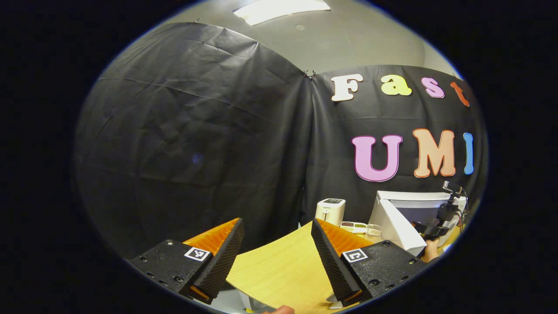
The spot at pixel x=362, y=216 lies at roughly 669 mm from the camera.
In this image, the depth of the spot at pixel x=353, y=109 is roughly 787 mm.
Between the spot at pixel x=183, y=102 and the spot at pixel x=295, y=129, the one closer to the camera is the spot at pixel x=183, y=102.
distance from the spot at pixel x=353, y=109 to the spot at pixel x=183, y=102 is roughly 962 mm
The distance from the camera to the spot at pixel x=361, y=88 is 759 mm.
The direct distance between the spot at pixel x=361, y=88 and the spot at pixel x=278, y=221 works out to 1167 mm.
